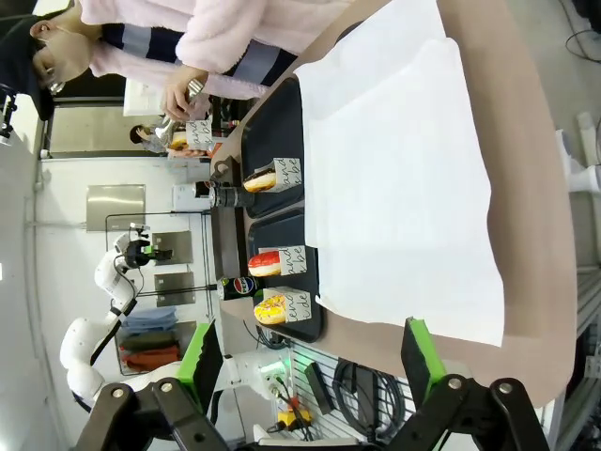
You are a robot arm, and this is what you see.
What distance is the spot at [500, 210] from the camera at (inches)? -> 12.3 inches.
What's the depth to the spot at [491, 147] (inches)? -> 12.3 inches.
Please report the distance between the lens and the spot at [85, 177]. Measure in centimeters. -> 337.9 centimeters.
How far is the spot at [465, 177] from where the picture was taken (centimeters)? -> 32.3 centimeters.
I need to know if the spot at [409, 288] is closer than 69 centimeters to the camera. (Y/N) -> Y.
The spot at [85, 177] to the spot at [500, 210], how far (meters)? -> 4.077 meters.
